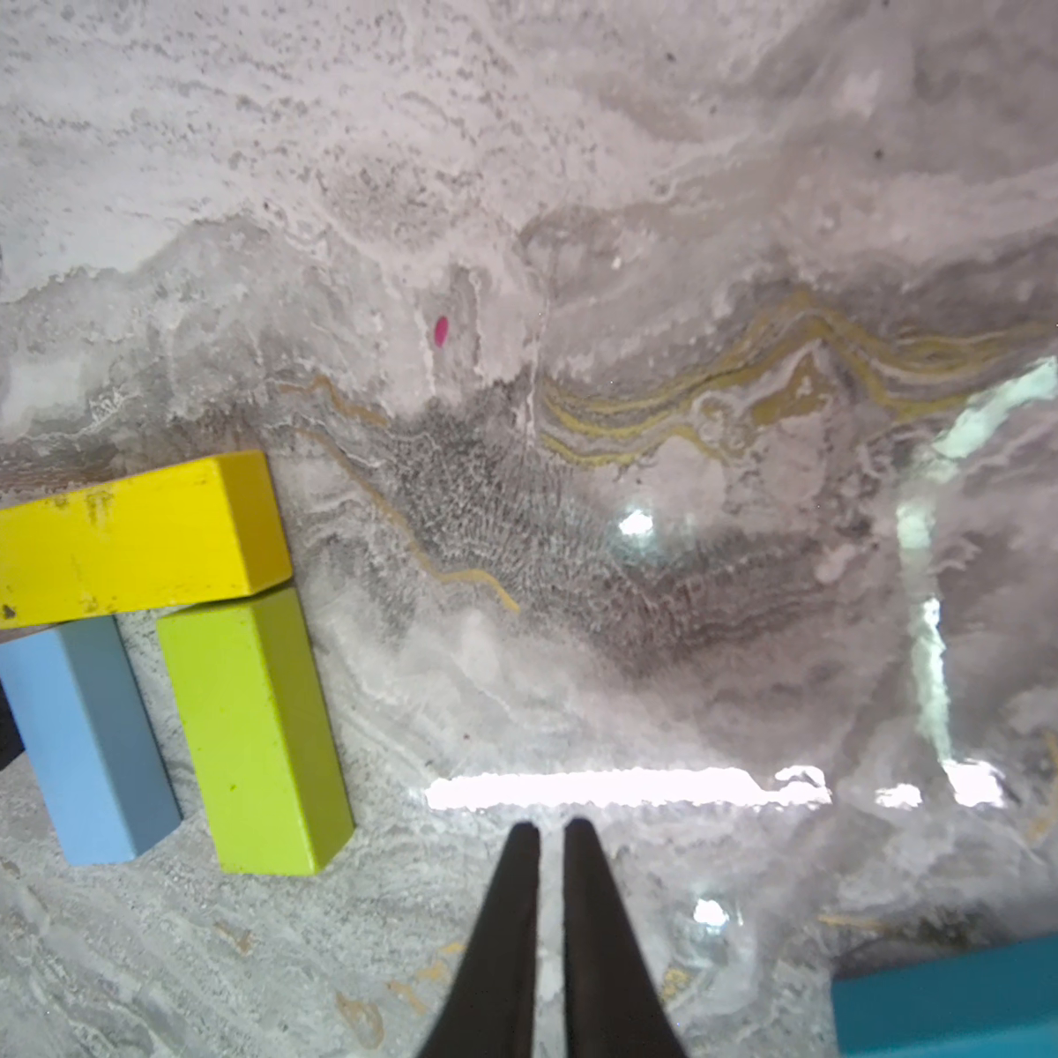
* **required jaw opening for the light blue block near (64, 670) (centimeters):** 3.2
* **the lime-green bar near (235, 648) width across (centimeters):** 3.2
